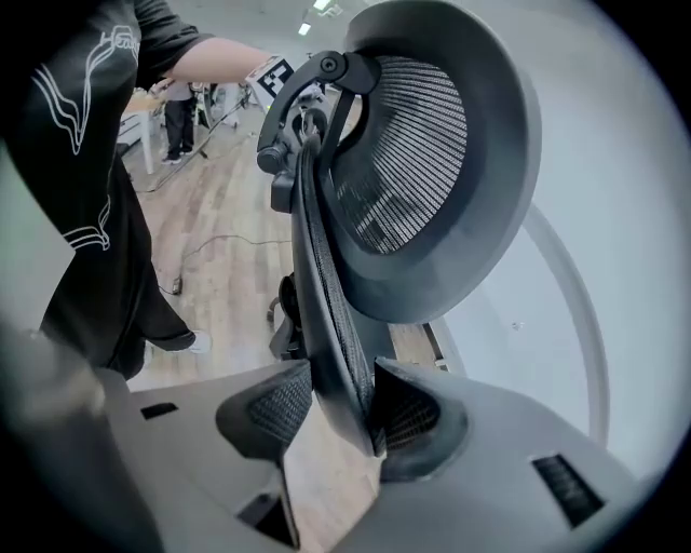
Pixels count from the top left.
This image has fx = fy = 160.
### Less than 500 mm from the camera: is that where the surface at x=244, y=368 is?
no

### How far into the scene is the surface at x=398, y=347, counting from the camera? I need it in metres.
1.416 m

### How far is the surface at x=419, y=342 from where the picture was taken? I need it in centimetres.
156.0 cm

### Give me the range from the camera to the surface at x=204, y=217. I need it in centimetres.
104.4 cm

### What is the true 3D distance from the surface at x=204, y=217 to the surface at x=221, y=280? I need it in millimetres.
626 mm

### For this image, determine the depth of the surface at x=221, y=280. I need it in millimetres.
919 mm

